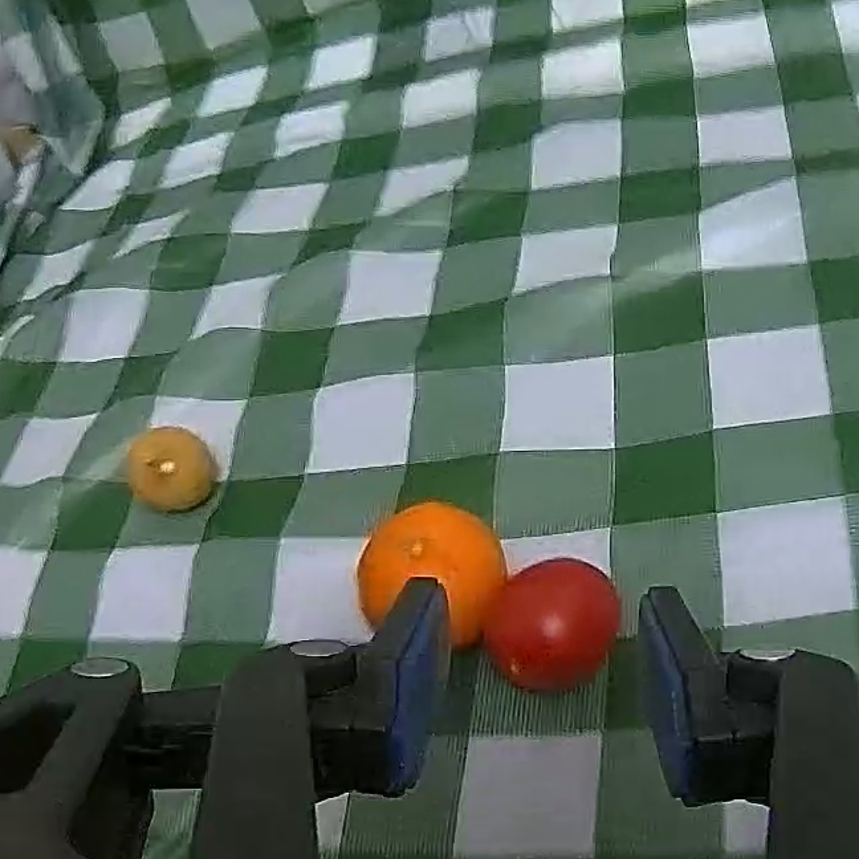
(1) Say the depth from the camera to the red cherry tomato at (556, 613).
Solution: The red cherry tomato at (556, 613) is at a depth of 22.2 centimeters.
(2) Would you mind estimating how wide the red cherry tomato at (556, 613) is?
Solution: The span of the red cherry tomato at (556, 613) from edge to edge is 2.9 centimeters.
